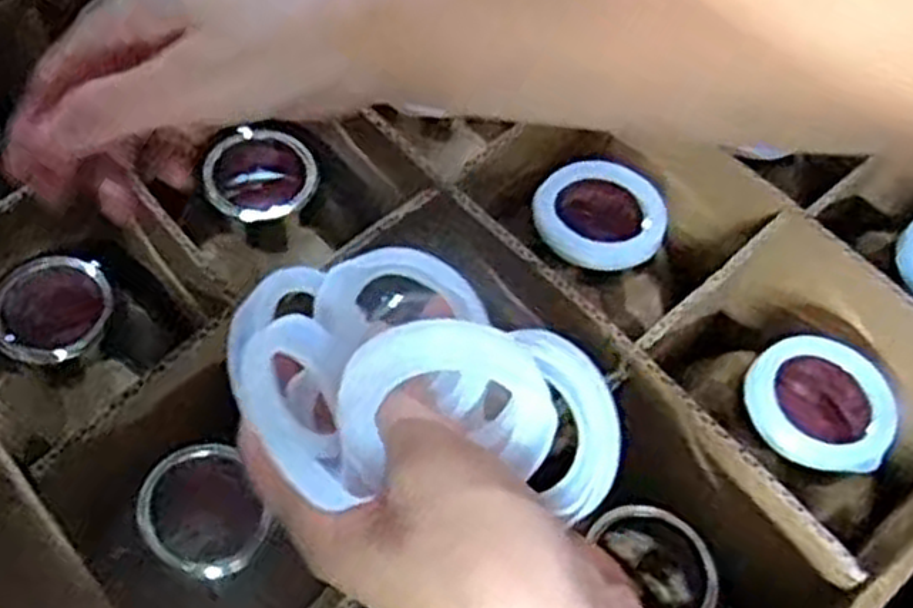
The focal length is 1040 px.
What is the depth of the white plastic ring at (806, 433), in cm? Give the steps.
Edge pixels: (742, 403), (898, 404)
Real span ≈ 6.4 cm
Span in the image = √((898 - 742)² + (404 - 403)²) = 156 px
Distance from the camera = focal length · real span / span in the image = 1040 · 6.4 / 156 = 42.7 cm
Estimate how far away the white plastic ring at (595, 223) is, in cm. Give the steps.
Edge pixels: (531, 216), (668, 216)
Real span ≈ 6.2 cm
Span in the image = 668 - 531 = 137 px
Distance from the camera = focal length · real span / span in the image = 1040 · 6.2 / 137 = 47.1 cm
